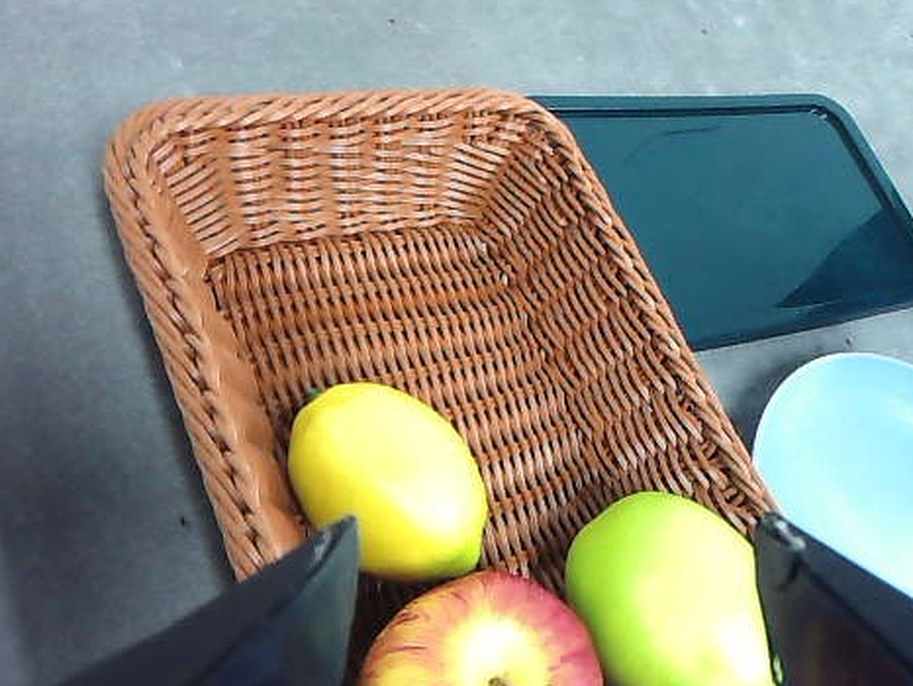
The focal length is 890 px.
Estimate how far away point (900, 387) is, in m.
0.499
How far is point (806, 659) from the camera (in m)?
0.088
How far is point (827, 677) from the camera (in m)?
0.088
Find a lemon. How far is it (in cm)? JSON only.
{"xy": [390, 475], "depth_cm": 29.3}
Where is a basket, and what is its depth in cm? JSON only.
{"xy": [183, 269], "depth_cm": 29.8}
